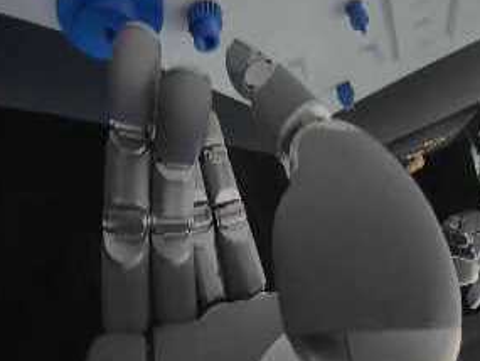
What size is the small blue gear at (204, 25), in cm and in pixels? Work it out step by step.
Real span ~ 2.5 cm
Edge pixels: (204, 0), (204, 51)
Span in pixels = 51 - 0 = 51 px
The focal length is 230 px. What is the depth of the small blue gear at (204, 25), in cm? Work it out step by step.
Distance from the camera = focal length * real span / span in pixels = 230 * 2.5 / 51 = 11.3 cm
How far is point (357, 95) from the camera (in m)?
0.291
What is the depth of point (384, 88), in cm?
30.0
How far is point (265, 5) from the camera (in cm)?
13.6
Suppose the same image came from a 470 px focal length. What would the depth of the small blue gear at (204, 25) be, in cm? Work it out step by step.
Distance from the camera = focal length * real span / span in pixels = 470 * 2.5 / 51 = 23.0 cm
